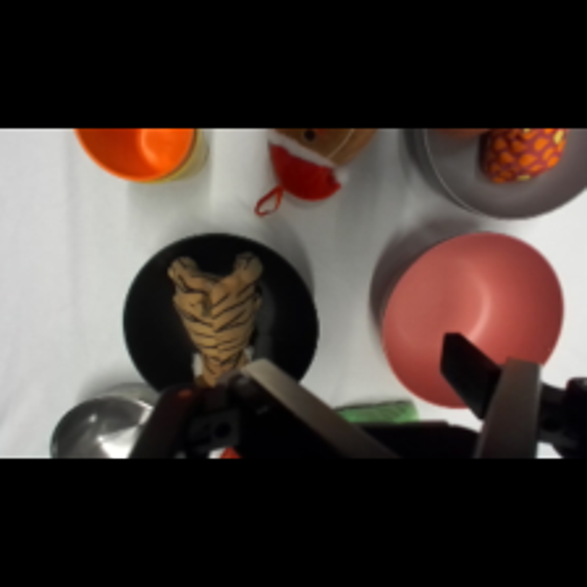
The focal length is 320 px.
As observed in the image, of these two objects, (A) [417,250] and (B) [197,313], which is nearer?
(B) [197,313]

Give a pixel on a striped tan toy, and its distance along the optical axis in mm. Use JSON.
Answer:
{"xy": [216, 307], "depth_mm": 259}

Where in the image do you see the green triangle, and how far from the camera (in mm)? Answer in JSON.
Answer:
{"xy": [381, 412], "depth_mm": 368}

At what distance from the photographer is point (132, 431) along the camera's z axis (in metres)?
0.37

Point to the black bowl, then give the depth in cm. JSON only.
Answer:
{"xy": [150, 315], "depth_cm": 31.3}

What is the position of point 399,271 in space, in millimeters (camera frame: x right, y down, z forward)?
(105, -26, 317)

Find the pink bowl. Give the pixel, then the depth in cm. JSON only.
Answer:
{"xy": [473, 315], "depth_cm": 36.0}

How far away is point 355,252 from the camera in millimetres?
342

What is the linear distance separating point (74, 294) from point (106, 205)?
4.00 inches

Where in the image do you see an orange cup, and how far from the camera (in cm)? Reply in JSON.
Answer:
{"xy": [137, 148], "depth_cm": 30.2}

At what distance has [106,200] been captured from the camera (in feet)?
1.04

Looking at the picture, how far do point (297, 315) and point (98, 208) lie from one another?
0.23m

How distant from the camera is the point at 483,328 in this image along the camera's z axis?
35.8cm

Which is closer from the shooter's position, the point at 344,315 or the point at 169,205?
the point at 169,205

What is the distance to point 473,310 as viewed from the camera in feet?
1.18

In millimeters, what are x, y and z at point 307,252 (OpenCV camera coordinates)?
(14, -48, 339)

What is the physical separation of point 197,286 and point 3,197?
226 millimetres

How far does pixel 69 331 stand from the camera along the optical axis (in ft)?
1.13

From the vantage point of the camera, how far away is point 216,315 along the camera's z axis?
261 mm

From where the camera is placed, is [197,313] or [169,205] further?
[169,205]

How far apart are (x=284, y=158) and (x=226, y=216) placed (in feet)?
0.27

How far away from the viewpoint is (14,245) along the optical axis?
321 millimetres
